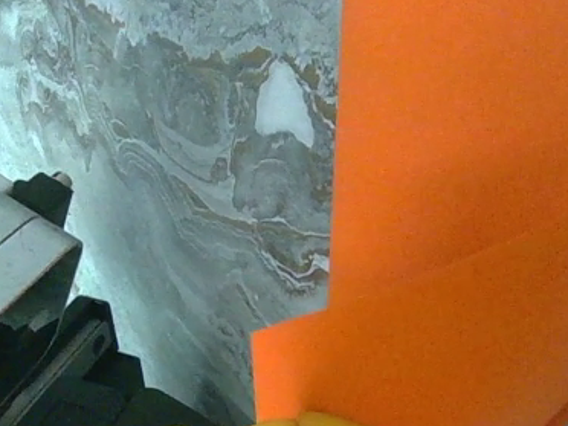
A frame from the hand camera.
Question: Range to the point at (498, 325)? Give it in millimetres. A rough figure will do.
Answer: 86 millimetres.

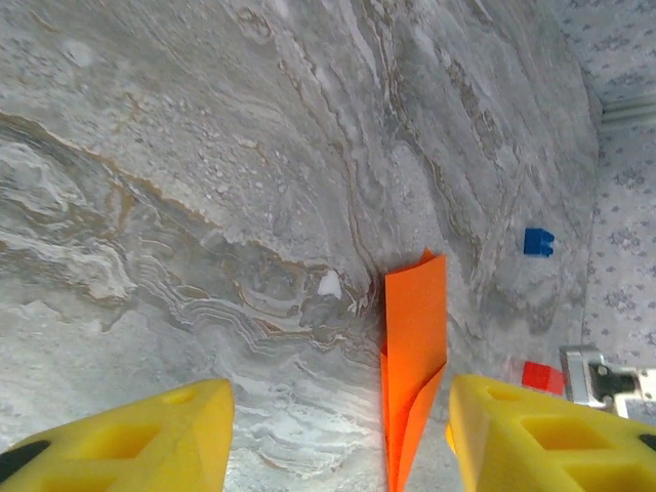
Question: Range to the point at (361, 275)? Give it in millimetres. A rough figure will do.
Answer: 287 millimetres.

